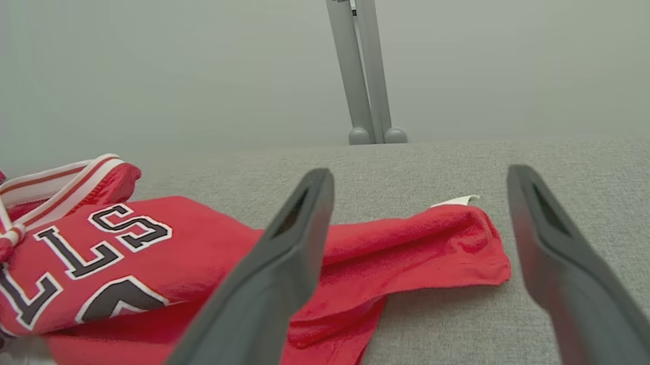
Q: How far does the camera sit from the point at column 488, row 233 (cm)? Roughly is fine.
A: Around 26 centimeters
Q: Identify whichever of the point at column 616, row 186 and the point at column 476, row 261 lies farther from the camera.
A: The point at column 616, row 186
Q: Is it the point at column 398, row 271 or the point at column 208, row 150 that's closer to the camera?
A: The point at column 398, row 271
